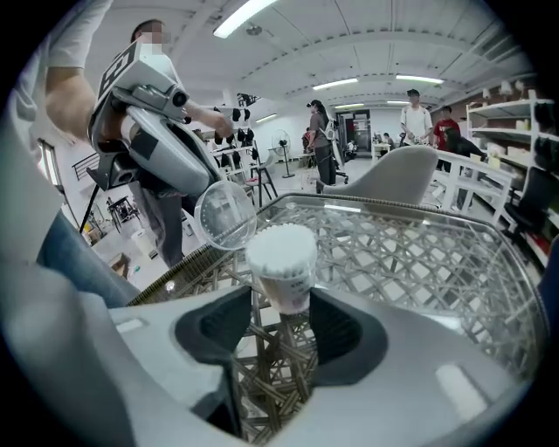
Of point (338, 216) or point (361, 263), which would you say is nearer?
point (361, 263)

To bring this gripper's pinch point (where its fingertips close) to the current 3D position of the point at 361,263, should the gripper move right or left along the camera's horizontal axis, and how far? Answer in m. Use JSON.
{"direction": "right", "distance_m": 0.119}

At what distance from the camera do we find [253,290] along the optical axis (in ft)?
0.525

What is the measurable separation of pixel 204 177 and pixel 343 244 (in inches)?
8.21

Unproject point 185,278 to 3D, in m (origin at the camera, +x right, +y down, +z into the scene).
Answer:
(-0.163, 0.097, 0.184)

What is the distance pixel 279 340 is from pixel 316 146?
249.0 centimetres

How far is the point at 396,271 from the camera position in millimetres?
134

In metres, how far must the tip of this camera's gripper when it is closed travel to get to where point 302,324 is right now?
0.060

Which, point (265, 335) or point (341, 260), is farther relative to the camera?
point (341, 260)

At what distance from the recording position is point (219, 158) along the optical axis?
78.84 inches

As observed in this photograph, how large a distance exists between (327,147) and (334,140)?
181mm

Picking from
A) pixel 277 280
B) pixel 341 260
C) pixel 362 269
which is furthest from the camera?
pixel 341 260

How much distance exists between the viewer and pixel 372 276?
14.1 centimetres

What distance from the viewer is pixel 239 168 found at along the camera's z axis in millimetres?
2413

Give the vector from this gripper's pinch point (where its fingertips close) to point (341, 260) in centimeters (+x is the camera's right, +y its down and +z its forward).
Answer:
(9.4, 0.3, 6.9)

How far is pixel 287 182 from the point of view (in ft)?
10.751

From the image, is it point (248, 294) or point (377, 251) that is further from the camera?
point (377, 251)

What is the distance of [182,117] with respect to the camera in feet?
0.367

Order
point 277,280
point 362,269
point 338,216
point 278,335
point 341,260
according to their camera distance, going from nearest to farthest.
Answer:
1. point 277,280
2. point 278,335
3. point 362,269
4. point 341,260
5. point 338,216

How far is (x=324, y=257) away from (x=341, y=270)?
0.033m

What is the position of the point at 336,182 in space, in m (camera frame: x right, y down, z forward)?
(1.152, -0.816, 2.550)

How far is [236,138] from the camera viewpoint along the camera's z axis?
222.9cm

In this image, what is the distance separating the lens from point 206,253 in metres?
0.227

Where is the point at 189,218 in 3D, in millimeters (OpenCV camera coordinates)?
(-877, -32, 1097)

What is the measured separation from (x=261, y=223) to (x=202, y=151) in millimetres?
216

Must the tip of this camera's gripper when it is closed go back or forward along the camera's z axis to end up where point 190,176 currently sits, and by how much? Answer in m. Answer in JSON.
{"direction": "back", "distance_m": 0.022}

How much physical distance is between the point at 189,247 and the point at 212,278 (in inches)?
66.76
